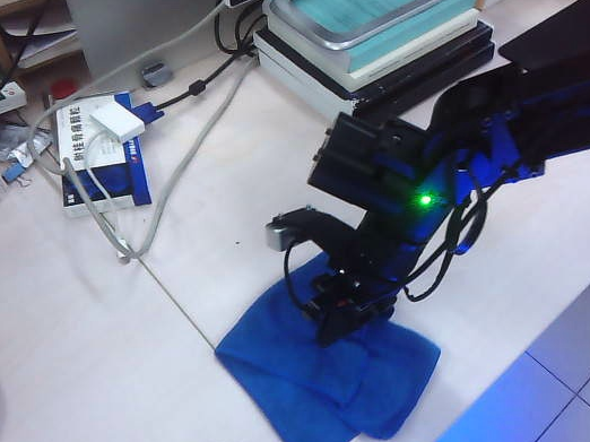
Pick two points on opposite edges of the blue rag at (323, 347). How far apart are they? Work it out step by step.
Actual span ≈ 19.0 cm
Edges: (274, 285), (392, 435)
Span in pixels = sqrt((392 - 274)^2 + (435 - 285)^2) = 191 px
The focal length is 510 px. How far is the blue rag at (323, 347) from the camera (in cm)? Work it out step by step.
Depth = focal length * actual span / span in pixels = 510 * 19.0 / 191 = 50.7 cm
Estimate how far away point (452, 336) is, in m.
0.530
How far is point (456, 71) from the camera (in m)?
0.755
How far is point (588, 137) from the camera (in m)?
0.299
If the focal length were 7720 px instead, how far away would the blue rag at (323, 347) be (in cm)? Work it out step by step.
Depth = focal length * actual span / span in pixels = 7720 * 19.0 / 191 = 768.0 cm
